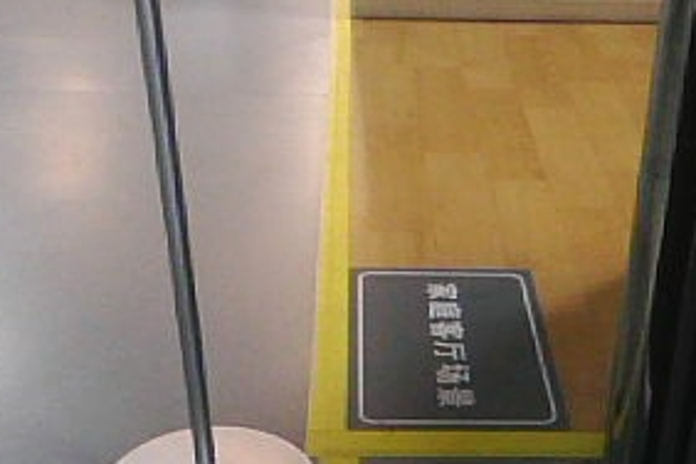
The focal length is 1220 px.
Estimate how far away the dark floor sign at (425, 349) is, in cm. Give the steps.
Physical span ≈ 29.0 cm
Edge pixels: (354, 349), (546, 349)
Apparent span = 546 - 354 = 192 px
Distance = focal length × physical span / apparent span = 1220 × 29.0 / 192 = 184.3 cm
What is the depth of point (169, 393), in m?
1.728
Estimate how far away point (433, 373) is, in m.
1.780
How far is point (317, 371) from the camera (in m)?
1.789
